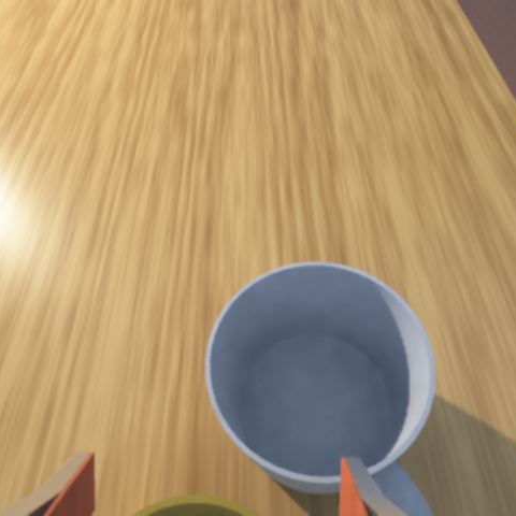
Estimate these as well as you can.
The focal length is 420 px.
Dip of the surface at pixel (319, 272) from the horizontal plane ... 89 degrees
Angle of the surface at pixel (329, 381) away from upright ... 90 degrees
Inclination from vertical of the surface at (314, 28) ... 90 degrees
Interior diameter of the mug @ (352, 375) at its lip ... 0.088 m
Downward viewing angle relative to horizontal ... 55 degrees
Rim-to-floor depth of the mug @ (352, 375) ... 0.073 m
